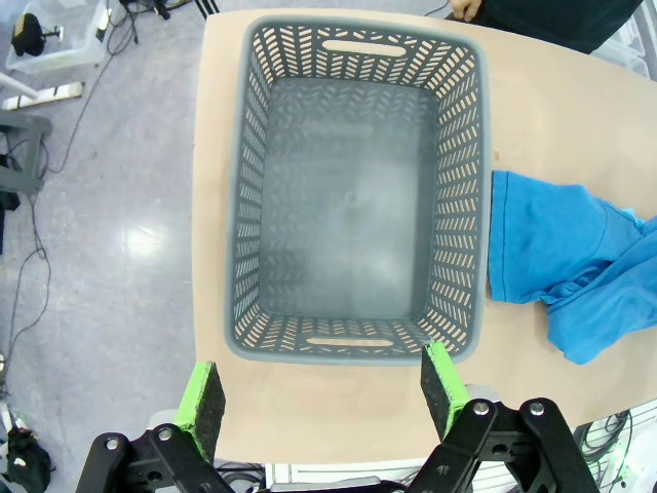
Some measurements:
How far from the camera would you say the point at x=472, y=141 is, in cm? 32.1
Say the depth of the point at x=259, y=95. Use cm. 35.3
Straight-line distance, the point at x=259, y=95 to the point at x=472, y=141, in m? 0.216
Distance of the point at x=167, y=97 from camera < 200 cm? yes
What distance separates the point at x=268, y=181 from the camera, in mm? 415
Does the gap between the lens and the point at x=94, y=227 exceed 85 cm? yes
